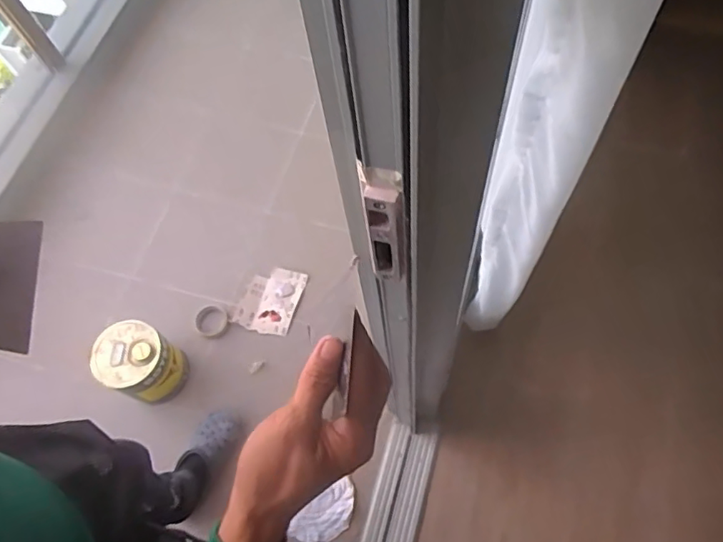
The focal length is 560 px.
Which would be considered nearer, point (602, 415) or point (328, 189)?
point (602, 415)

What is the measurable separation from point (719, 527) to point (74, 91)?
2193 mm

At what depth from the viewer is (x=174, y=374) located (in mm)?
1385

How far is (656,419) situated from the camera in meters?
1.346

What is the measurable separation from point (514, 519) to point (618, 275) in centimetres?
73.5

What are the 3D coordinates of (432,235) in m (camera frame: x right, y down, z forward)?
(0.116, -0.058, 0.903)

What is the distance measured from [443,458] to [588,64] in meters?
0.956

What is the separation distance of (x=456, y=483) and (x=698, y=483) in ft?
1.946

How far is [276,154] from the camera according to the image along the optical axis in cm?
172.2

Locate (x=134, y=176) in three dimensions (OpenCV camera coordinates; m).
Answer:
(-0.704, -0.294, 1.763)

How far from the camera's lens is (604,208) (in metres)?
1.681

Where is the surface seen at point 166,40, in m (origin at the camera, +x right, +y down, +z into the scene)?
(-0.652, -0.773, 1.899)

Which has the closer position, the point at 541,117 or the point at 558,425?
the point at 541,117

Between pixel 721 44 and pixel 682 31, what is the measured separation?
4.87 inches

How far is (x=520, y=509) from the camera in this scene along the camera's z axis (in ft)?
4.011

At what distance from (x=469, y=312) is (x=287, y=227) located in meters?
0.609

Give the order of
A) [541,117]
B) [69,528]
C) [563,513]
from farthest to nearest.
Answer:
[563,513], [541,117], [69,528]

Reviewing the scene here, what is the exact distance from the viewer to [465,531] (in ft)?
4.036

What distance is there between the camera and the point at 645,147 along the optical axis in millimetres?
1693

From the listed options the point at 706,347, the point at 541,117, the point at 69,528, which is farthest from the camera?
the point at 706,347

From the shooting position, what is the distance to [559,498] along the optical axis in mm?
1218

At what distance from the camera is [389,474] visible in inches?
50.38

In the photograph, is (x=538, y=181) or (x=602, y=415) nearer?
(x=538, y=181)
